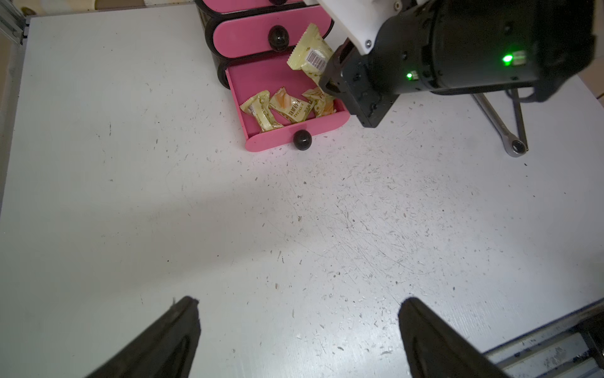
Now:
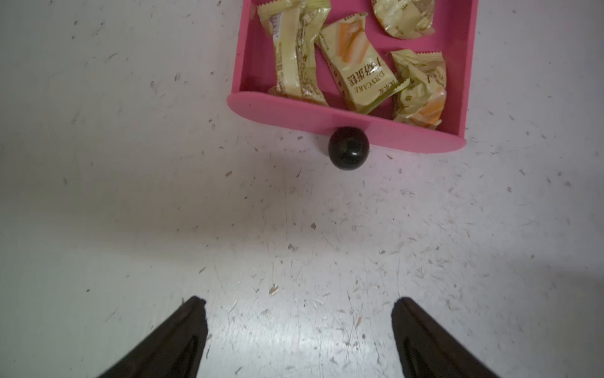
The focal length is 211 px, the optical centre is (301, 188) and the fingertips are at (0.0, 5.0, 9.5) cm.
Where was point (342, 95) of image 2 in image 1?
[290, 121]
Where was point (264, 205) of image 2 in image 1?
[278, 184]
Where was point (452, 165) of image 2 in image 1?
[357, 125]
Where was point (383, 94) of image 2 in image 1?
[306, 111]
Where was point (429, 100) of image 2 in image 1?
[325, 104]
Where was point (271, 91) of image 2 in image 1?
[261, 132]
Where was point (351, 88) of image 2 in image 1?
[292, 116]
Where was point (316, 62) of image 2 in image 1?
[273, 114]
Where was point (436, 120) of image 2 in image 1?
[333, 110]
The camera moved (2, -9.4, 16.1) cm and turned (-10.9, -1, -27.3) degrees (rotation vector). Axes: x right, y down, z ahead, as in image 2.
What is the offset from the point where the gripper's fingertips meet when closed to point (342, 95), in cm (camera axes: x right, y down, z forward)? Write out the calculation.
Match in image 1: (290, 121)
Lens distortion: small, but non-square pixels can throw off triangulation
Estimated depth ≈ 17.4 cm
Right of the camera ≈ 3.4 cm
Down from the camera ≈ -7.2 cm
Offset = (right, down, depth) - fingertips = (3.4, -7.2, 17.4) - (0.0, 5.0, 9.5) = (3.4, -12.2, 7.9) cm
Between the fingers? no
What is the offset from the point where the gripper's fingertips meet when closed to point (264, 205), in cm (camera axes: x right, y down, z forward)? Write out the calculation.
Match in image 1: (278, 184)
Lens distortion: small
Corrected for the turn = (278, 184) rotated by (10.9, 1, 27.3) degrees = (295, 135)
Disparity in y = 135 - 205 = -70 px
Pixels from centre = 135 - 188 = -53 px
Depth = (focal length · move down - pixels from centre · move ahead) / disparity = (211 · (-9.4) - (-53) · 16.1) / (-70) = (-1983.4 - (-853.3)) / (-70) = -1130.1 / (-70) = 16.1 cm
Right of the camera = (x - centre x) · depth / focal length = (264 - 301) · 16.1 / 211 = -2.8 cm
Down from the camera = (y - centre y) · depth / focal length = (205 - 188) · 16.1 / 211 = 1.3 cm
Offset = (right, down, depth) - fingertips = (-2.8, 1.3, 16.1) - (0.0, 5.0, 9.5) = (-2.8, -3.7, 6.6) cm
Between the fingers? no
